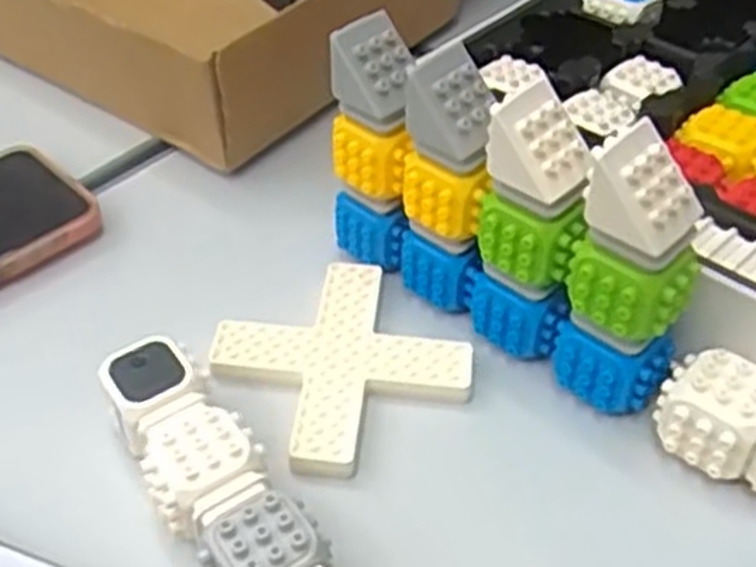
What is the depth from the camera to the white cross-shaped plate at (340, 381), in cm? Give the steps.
Edges: (289, 466), (473, 348)
Real size across the view ≈ 8.7 cm
Apparent size = √((473 - 289)² + (466 - 348)²) = 219 px
Focal length ≈ 940 px
Distance from the camera = focal length · real size / apparent size = 940 · 8.7 / 219 = 37.3 cm
